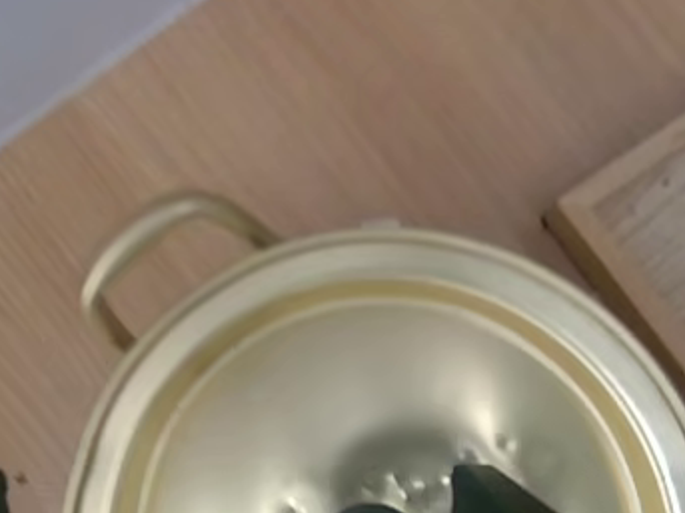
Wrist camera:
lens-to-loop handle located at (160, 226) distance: 20.1 centimeters.
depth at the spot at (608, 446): 20.0 centimeters.
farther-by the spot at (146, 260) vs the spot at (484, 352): 8.6 centimeters.
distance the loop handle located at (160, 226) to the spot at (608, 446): 12.9 centimeters.
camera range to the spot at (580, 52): 29.3 centimeters.
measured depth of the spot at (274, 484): 20.4 centimeters.
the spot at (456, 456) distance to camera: 20.0 centimeters.
